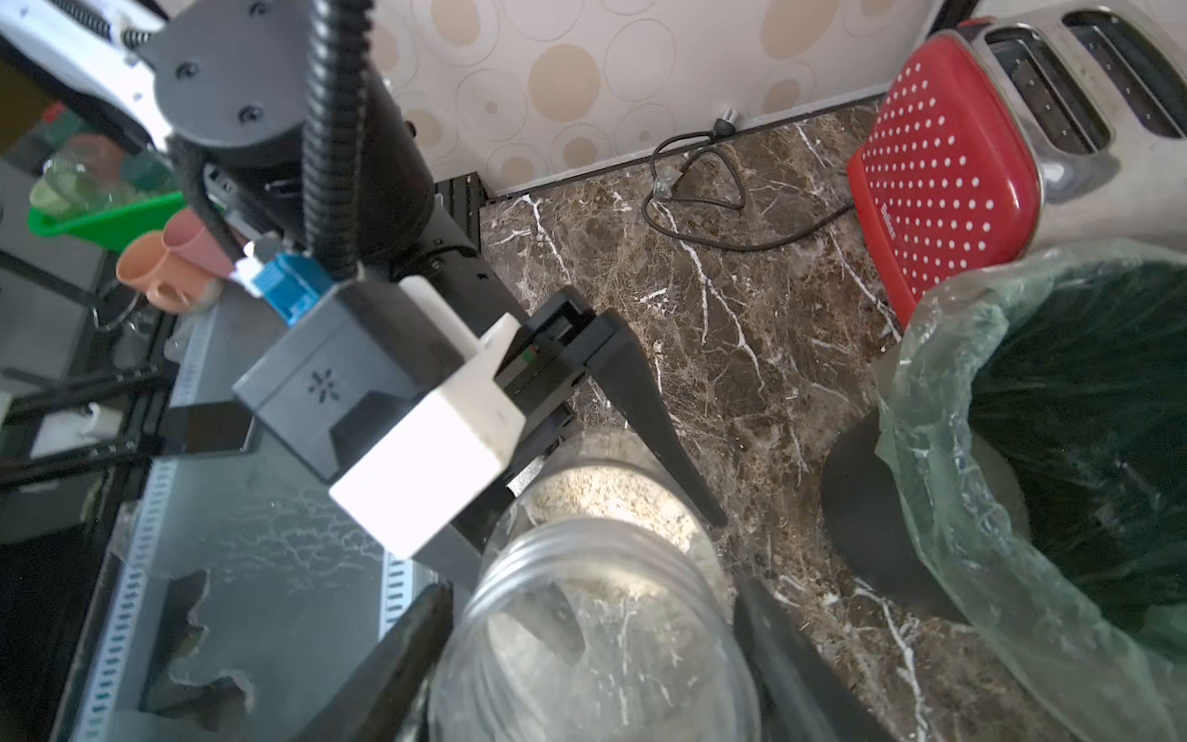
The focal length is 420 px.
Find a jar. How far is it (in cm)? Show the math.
Position in the image: (591, 650)
Edge pixels: (455, 629), (729, 629)
Apparent size = 729 - 455 = 274 px
True size: about 6.0 cm
Distance from the camera = focal length * true size / apparent size = 420 * 6.0 / 274 = 9.2 cm
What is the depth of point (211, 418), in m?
0.602
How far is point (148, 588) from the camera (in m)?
0.528
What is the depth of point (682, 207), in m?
0.602
